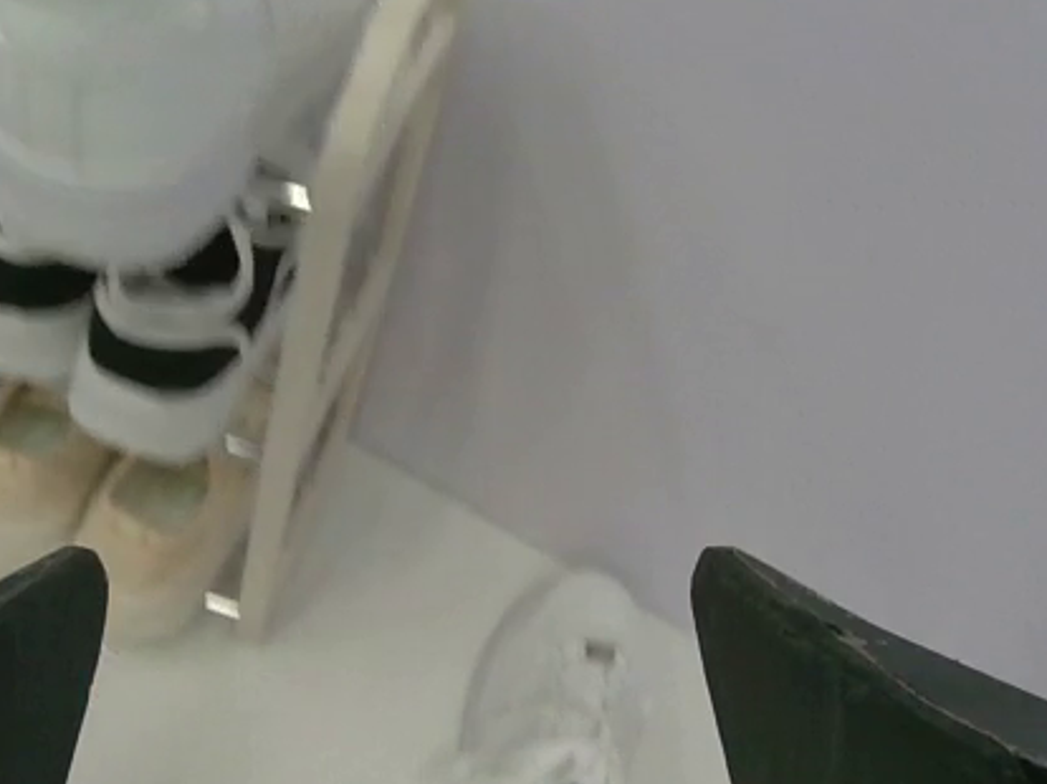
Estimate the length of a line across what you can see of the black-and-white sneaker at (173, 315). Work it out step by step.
Actual size: about 8.0 cm
Opposite edges: (105, 279), (261, 362)
Size in the image = sqrt((261 - 105)^2 + (362 - 279)^2) = 177 px
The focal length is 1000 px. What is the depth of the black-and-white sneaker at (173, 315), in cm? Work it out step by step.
Distance from the camera = focal length * actual size / size in the image = 1000 * 8.0 / 177 = 45.2 cm
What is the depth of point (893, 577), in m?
0.610
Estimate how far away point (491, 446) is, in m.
0.704
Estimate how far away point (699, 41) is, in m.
0.471
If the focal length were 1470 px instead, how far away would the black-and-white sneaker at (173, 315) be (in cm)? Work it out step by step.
Distance from the camera = focal length * actual size / size in the image = 1470 * 8.0 / 177 = 66.4 cm
